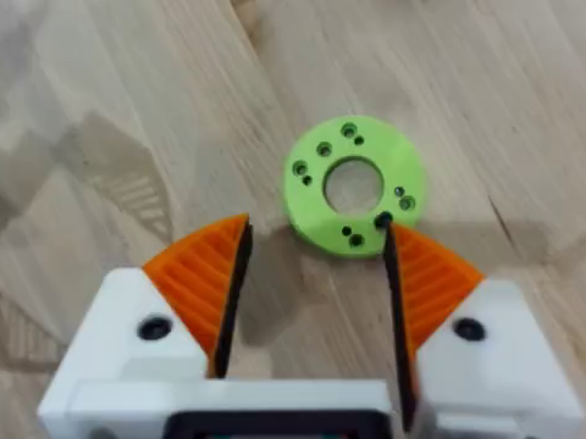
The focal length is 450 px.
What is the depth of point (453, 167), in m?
0.291
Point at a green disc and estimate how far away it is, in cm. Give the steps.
Location: (350, 138)
Edges: (285, 186), (425, 186)
Size in pixels = 425 - 285 = 140 px
True size ~ 8.6 cm
Distance from the camera = focal length * true size / size in pixels = 450 * 8.6 / 140 = 27.6 cm
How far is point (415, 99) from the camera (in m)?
0.296
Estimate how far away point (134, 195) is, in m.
0.305
